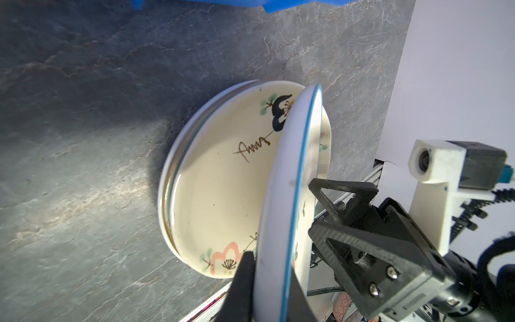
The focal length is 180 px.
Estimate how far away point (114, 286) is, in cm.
16.0
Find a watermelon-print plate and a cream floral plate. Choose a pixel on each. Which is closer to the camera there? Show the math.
Watermelon-print plate: pixel (287, 167), depth ≈ 6.7 cm
Cream floral plate: pixel (223, 181), depth ≈ 16.6 cm
Compare the depths: 6.7 < 16.6
Answer: watermelon-print plate
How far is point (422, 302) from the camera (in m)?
0.136
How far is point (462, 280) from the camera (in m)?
0.160
